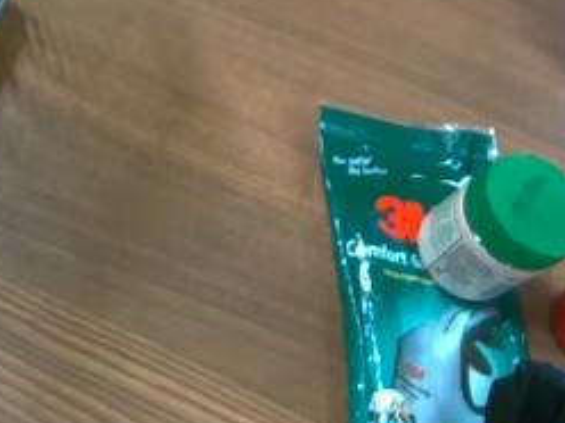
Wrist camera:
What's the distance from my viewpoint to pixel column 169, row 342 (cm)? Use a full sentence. Pixel column 169, row 342 lies at roughly 43.5 cm from the camera.
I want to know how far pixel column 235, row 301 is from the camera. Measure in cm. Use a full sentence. Pixel column 235, row 301 has a depth from the camera of 46.1 cm.
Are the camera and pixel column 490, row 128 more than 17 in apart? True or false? True.
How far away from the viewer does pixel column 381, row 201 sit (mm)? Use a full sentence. The distance between the lens and pixel column 381, row 201 is 512 mm.
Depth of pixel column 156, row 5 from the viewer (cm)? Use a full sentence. From the lens, pixel column 156, row 5 is about 53.3 cm away.
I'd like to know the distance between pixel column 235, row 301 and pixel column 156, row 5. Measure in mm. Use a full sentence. In the real scene, pixel column 235, row 301 and pixel column 156, row 5 are separated by 228 mm, point to point.
